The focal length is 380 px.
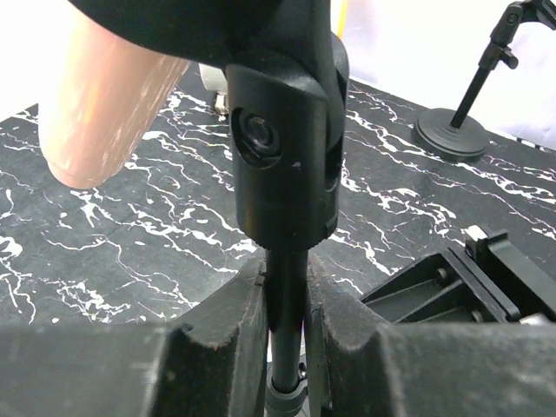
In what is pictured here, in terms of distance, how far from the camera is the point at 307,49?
0.070 m

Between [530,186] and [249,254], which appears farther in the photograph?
[530,186]

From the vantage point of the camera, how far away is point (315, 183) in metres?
0.084

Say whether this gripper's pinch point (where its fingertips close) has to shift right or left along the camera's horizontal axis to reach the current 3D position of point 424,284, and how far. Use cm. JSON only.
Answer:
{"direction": "right", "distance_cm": 7.1}

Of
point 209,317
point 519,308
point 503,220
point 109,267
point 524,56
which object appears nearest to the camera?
point 209,317

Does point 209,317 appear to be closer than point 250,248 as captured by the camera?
Yes

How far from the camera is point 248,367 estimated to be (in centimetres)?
6.7

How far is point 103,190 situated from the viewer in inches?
17.39

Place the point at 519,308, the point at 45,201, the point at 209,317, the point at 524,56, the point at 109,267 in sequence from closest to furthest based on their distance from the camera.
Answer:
the point at 209,317, the point at 519,308, the point at 109,267, the point at 45,201, the point at 524,56

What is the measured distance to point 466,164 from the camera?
52.7 centimetres

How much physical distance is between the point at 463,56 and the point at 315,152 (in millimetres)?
636

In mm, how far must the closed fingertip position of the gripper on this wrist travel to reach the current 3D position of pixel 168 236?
282

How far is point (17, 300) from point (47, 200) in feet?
0.408

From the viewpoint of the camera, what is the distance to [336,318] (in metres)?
0.078

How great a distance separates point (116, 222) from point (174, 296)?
0.378ft

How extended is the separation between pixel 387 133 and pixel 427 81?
0.549ft

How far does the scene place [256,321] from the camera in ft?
0.270

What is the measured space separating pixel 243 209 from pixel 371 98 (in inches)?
23.00

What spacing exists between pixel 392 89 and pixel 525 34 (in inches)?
8.07

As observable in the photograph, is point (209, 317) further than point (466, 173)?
No

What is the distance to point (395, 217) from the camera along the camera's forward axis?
0.449 metres

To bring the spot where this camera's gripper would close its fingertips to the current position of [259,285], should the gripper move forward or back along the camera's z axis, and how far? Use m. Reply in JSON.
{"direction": "back", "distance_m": 0.046}

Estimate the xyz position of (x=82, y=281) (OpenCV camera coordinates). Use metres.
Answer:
(-0.187, 0.070, 0.363)

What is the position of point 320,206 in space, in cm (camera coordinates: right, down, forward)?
(1.0, -0.1, 8.8)

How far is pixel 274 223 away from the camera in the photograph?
8.9 cm

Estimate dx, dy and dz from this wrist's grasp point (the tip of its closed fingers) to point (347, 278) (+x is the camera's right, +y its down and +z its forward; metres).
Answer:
(0.070, 0.053, 0.238)

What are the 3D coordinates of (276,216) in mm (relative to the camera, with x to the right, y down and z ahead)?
(0, 2, 88)
